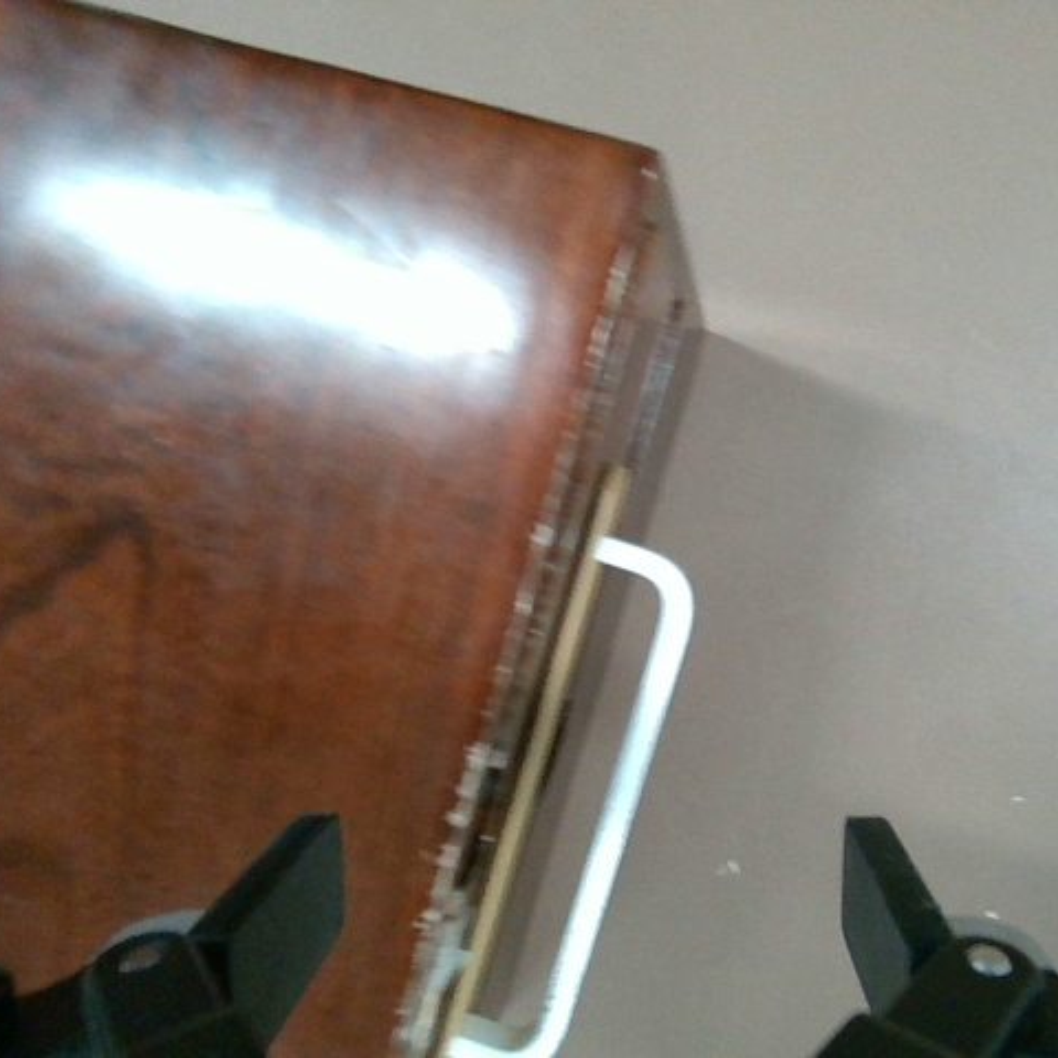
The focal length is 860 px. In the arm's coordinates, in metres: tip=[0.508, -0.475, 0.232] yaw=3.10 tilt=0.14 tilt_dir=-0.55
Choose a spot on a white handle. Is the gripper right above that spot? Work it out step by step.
White handle: at (666, 666)
Going straight down, the gripper lands at: (647, 743)
Offset right in the image: about 0.007 m
Offset up in the image: about 0.023 m
Image right, in the arm's axes = (cos(yaw), sin(yaw)) = (cos(3.10), sin(3.10)) = (-0.999, 0.042)
Image up, in the arm's axes = (-sin(yaw), cos(yaw)) = (-0.042, -0.999)
Move = offset right * image right + offset up * image up = 0.007 * (-0.999, 0.042) + 0.023 * (-0.042, -0.999) = (-0.008, -0.023) m
Target = tip + move = (0.508, -0.475) + (-0.008, -0.023) = (0.500, -0.498) m
Distance to move = sqrt((-0.008)^2 + (-0.023)^2) = 0.024 m
Lined up (within 0.02 m)? 0.024 >= 0.02, so no
